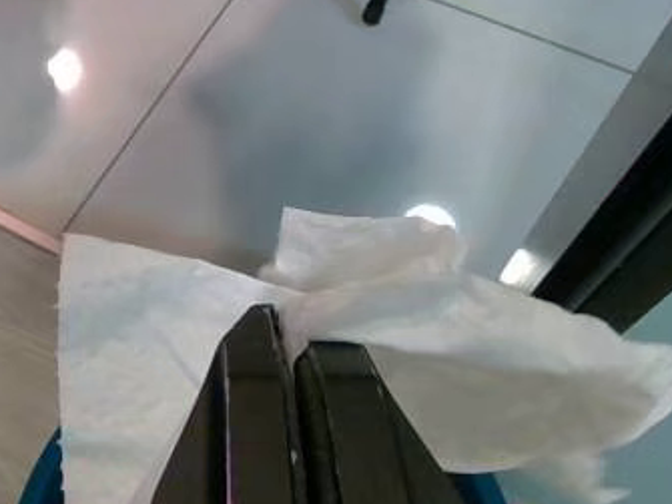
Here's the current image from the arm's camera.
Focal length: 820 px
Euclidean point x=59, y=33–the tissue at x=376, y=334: 92.5 centimeters
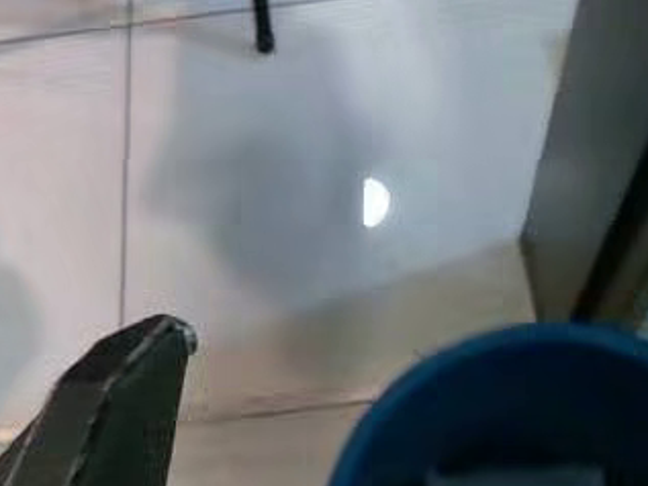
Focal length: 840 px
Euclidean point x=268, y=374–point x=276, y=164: 23.1 centimeters
